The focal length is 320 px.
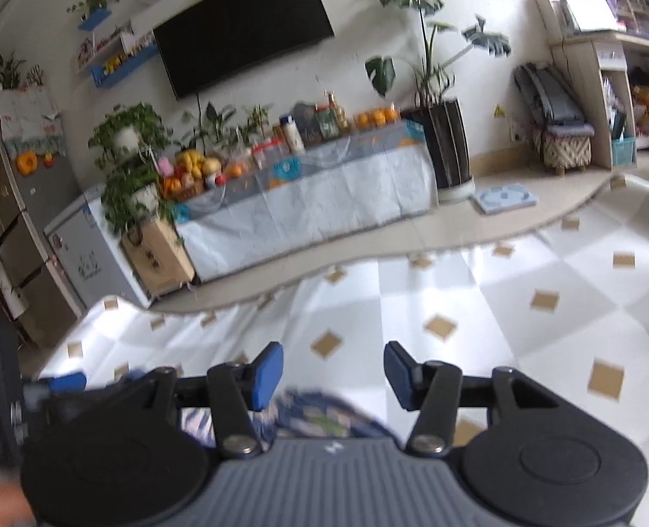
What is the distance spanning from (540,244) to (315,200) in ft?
3.327

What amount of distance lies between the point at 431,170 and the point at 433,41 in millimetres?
732

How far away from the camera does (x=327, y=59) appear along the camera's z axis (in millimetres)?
1391

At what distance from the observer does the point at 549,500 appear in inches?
1.23

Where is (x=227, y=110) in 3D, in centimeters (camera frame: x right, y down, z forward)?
(-53.0, -82.9, 153.9)

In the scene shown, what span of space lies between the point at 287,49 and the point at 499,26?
1157mm

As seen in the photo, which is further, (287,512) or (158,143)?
(158,143)

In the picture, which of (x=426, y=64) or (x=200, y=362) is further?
(x=426, y=64)

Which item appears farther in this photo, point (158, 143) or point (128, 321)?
point (158, 143)

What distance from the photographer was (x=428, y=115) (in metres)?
1.215

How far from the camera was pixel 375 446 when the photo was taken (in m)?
0.053

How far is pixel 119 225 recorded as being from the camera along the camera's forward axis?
140.4 centimetres

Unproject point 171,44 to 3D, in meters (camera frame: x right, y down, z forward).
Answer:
(-0.844, -1.203, 1.297)

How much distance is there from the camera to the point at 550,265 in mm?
458

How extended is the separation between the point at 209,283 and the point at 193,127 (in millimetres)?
879

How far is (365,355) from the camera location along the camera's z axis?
0.430m

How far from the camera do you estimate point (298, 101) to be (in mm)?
1504
